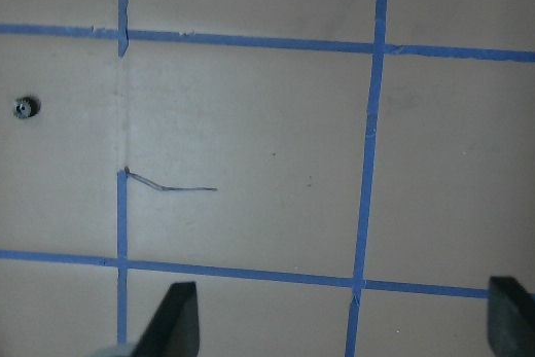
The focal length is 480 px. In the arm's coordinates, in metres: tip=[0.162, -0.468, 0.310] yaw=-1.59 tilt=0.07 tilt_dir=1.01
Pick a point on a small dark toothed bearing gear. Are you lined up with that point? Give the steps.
Small dark toothed bearing gear: at (27, 107)
Where the gripper would land: (336, 152)
Offset right in the picture ≈ -0.308 m
Offset up in the picture ≈ 0.051 m
Picture right, in the arm's axes = (cos(yaw), sin(yaw)) = (cos(-1.59), sin(-1.59)) = (-0.019, -1.000)
Picture up, in the arm's axes = (-sin(yaw), cos(yaw)) = (1.000, -0.019)
Move = offset right · picture right + offset up · picture up = -0.308 · (-0.019, -1.000) + 0.051 · (1.000, -0.019) = (0.057, 0.307) m
Goal = tip + move = (0.162, -0.468) + (0.057, 0.307) = (0.219, -0.161) m
Length of the move = √(0.057² + 0.307²) = 0.312 m
Lined up (within 0.02 m)? 0.312 ≥ 0.02, so no
